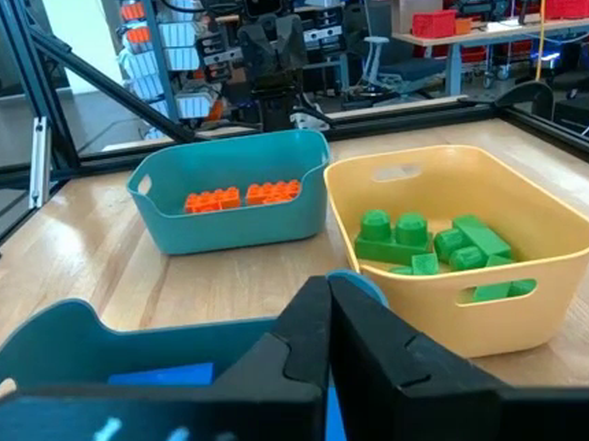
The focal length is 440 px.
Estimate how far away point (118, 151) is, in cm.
76.7
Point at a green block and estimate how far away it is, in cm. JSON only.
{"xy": [467, 223], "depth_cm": 36.1}
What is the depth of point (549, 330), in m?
0.263
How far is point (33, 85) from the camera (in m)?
0.659
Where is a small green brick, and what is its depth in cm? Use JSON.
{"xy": [467, 258], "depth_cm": 33.2}
